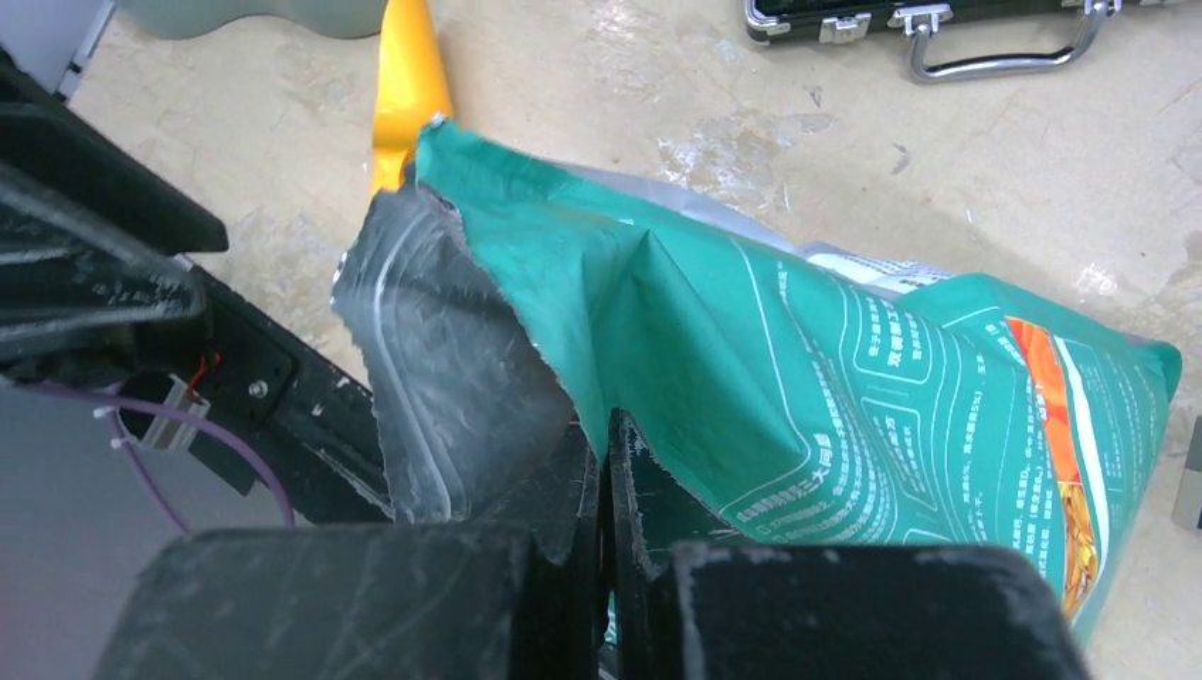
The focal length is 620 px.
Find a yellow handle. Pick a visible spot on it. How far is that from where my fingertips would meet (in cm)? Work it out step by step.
Where the fingertips would meet: at (604, 457), depth: about 14.8 cm
Yellow handle: at (411, 91), depth: about 41.1 cm
Forward = object depth - fingertip depth = 41.1 - 14.8 = 26.3 cm
Right of the fingertips: about -13.3 cm
Down from the fingertips: about -19.9 cm
Total distance = sqrt(forward^2 + right^2 + down^2) = sqrt(26.3^2 + (-13.3)^2 + (-19.9)^2) = 35.6 cm
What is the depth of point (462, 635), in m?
0.030
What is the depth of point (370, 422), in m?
0.470
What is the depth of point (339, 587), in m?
0.032
